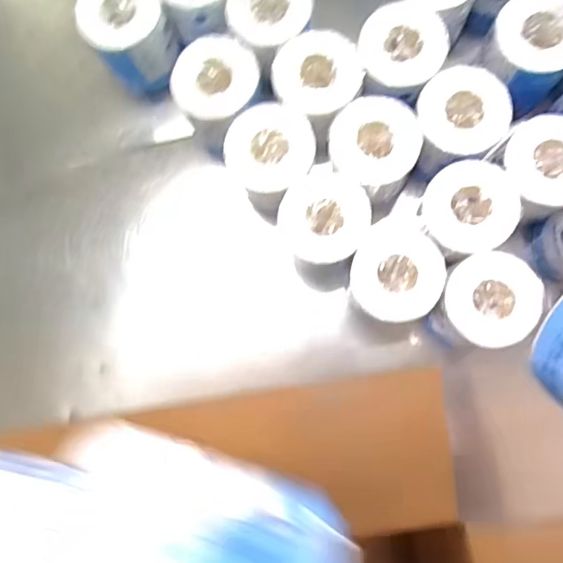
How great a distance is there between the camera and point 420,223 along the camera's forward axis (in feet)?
1.85

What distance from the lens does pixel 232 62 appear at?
1.959ft

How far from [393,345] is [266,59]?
37.4cm

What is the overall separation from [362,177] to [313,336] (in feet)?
0.77

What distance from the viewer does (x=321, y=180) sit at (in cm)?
57.4

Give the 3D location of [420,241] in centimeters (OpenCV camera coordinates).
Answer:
(14.8, -4.2, 55.9)

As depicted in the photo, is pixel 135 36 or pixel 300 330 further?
pixel 300 330

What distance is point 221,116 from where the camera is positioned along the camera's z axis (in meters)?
0.59

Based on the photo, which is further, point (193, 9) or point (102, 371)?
point (102, 371)

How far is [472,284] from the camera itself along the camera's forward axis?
55.2cm

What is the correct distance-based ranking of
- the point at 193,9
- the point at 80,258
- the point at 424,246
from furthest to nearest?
the point at 80,258 > the point at 193,9 > the point at 424,246

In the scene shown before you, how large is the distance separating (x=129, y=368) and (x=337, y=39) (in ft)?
1.58

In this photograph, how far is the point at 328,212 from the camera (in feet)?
1.84

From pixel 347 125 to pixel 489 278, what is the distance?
0.22 meters

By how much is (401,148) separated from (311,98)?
0.11 meters

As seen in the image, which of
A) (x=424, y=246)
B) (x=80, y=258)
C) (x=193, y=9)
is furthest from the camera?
(x=80, y=258)

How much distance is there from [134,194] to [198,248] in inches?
4.28

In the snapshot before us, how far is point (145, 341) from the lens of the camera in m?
0.70

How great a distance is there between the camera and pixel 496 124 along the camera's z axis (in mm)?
568

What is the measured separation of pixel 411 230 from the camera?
0.56 metres

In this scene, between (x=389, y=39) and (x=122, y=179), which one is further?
(x=122, y=179)

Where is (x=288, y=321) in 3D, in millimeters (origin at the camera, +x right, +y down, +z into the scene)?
(9, 54, 708)

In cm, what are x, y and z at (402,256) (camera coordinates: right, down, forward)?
(12.9, -2.6, 55.9)
